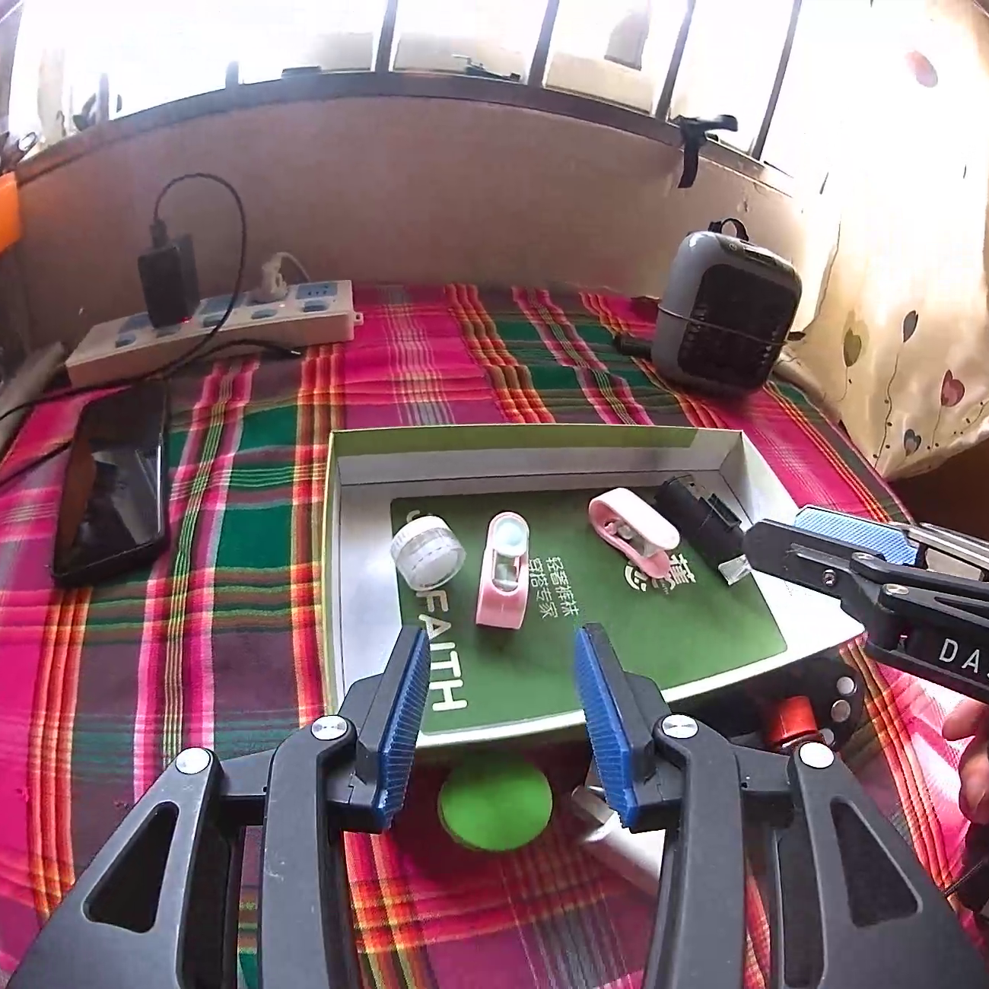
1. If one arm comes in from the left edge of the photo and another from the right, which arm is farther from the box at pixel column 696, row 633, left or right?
left
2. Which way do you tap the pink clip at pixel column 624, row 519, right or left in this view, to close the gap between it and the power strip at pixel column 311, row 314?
left
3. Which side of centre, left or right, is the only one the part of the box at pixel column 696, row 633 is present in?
right
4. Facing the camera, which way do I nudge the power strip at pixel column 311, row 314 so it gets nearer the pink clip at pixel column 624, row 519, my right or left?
left
